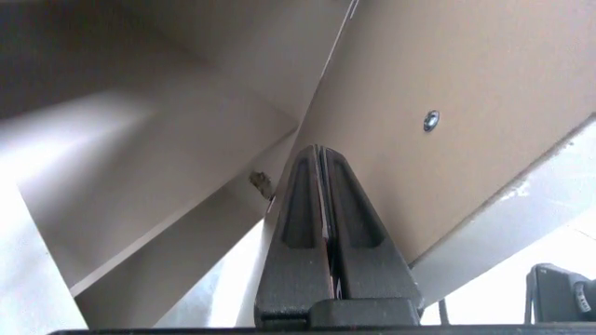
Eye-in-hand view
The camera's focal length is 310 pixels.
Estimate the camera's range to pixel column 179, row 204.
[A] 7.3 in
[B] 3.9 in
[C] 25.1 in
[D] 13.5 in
D

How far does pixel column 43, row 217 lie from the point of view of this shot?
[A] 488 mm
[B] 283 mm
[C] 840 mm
B

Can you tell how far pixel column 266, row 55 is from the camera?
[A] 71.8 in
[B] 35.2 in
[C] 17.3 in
C

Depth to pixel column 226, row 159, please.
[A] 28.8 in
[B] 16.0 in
B

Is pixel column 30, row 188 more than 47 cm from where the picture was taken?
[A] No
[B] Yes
A

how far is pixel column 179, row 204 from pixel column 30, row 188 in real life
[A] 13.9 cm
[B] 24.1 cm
A

